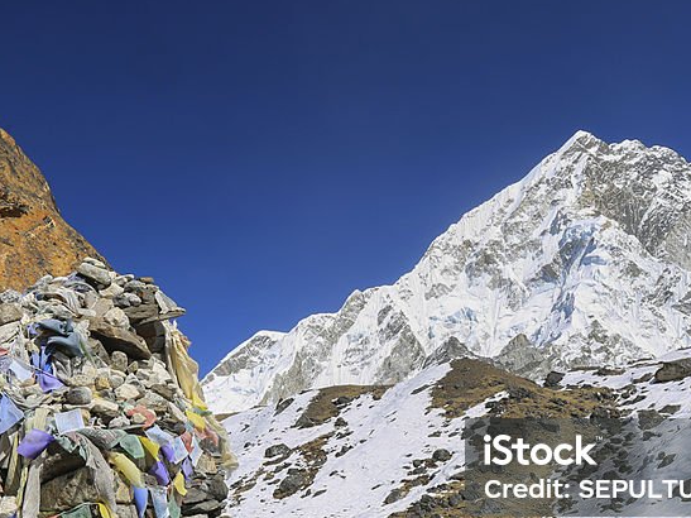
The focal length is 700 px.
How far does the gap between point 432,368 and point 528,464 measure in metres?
23.2

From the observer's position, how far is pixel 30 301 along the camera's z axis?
400 inches

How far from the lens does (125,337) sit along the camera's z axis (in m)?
11.0

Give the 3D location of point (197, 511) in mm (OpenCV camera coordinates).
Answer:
(-2208, 3773, 10070)

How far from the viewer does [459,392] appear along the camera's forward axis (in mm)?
60131

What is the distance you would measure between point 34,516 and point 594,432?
45.8 m

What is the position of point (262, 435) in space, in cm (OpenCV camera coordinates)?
(-829, 1761, 6780)

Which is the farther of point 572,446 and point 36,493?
point 572,446

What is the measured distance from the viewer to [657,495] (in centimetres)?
3634

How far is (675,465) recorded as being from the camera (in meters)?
38.6

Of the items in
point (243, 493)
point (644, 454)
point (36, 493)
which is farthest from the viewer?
point (243, 493)

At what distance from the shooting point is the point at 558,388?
58798mm

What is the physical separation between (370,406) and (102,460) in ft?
192

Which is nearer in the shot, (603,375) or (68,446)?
(68,446)

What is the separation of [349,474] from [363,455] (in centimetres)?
326

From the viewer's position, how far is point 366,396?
68.4 meters

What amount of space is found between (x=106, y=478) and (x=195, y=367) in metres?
4.74

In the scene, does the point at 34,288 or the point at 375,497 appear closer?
the point at 34,288

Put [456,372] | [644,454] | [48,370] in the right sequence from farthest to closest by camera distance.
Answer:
[456,372] → [644,454] → [48,370]

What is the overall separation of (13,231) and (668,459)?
1521 inches

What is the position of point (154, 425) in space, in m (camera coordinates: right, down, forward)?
(-2.64, 2.31, 9.43)

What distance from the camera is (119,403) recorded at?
30.4ft

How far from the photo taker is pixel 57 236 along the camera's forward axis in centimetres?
1285
